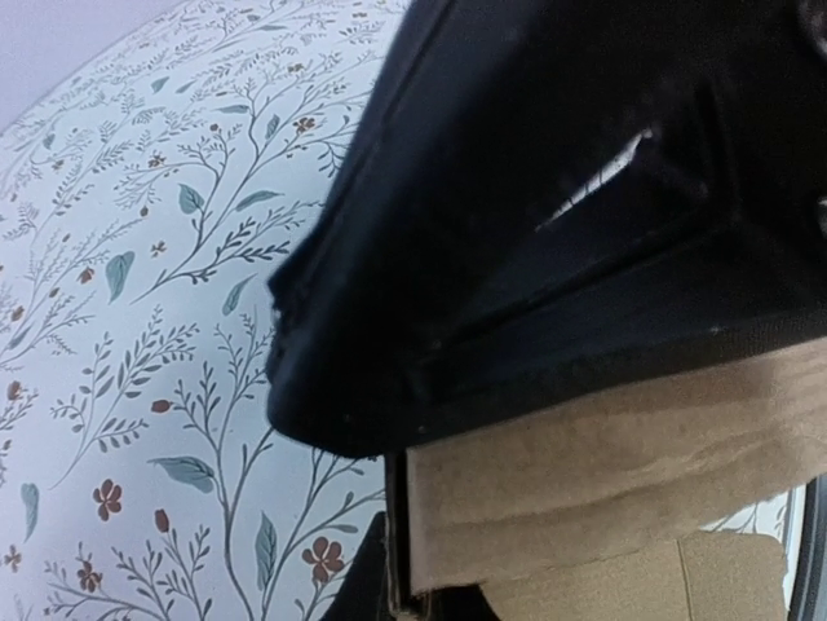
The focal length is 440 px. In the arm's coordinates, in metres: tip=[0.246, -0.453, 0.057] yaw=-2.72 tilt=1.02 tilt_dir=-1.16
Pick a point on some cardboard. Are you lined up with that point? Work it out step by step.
Cardboard: at (704, 576)
Going straight down, the gripper lands at: (409, 542)
Error right in the picture: about 0.119 m
Error up in the picture: about -0.027 m
Picture right, in the arm's axes = (cos(yaw), sin(yaw)) = (cos(-2.72), sin(-2.72)) = (-0.912, -0.409)
Picture up, in the arm's axes = (-sin(yaw), cos(yaw)) = (0.409, -0.912)
Move = error right * picture right + error up * picture up = 0.119 * (-0.912, -0.409) + (-0.027) * (0.409, -0.912) = (-0.120, -0.024) m
Goal = tip + move = (0.246, -0.453) + (-0.120, -0.024) = (0.126, -0.477) m
Distance to move = sqrt((-0.120)^2 + (-0.024)^2) = 0.122 m
Lined up (within 0.02 m)? 0.122 >= 0.02, so no
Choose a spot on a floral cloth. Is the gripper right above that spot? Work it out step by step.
Floral cloth: at (171, 171)
Going straight down, the gripper lands at: (409, 542)
Error right in the picture: about -0.156 m
Error up in the picture: about 0.202 m
Picture right, in the arm's axes = (cos(yaw), sin(yaw)) = (cos(-2.72), sin(-2.72)) = (-0.912, -0.409)
Picture up, in the arm's axes = (-sin(yaw), cos(yaw)) = (0.409, -0.912)
Move = error right * picture right + error up * picture up = -0.156 * (-0.912, -0.409) + 0.202 * (0.409, -0.912) = (0.225, -0.120) m
Goal = tip + move = (0.246, -0.453) + (0.225, -0.120) = (0.471, -0.573) m
Distance to move = sqrt(0.225^2 + (-0.120)^2) = 0.255 m
Lined up (within 0.02 m)? 0.255 >= 0.02, so no
